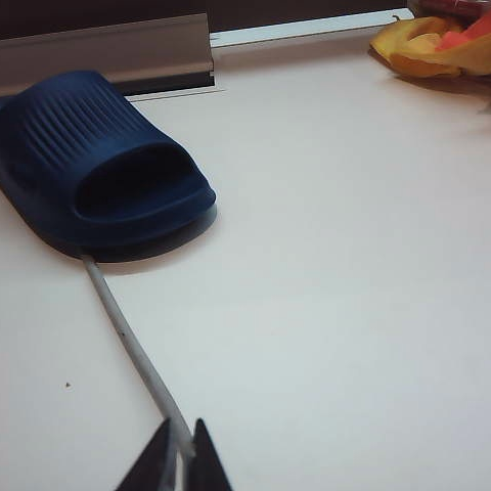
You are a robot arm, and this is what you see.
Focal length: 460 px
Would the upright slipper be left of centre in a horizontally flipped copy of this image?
no
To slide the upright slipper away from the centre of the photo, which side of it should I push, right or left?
right
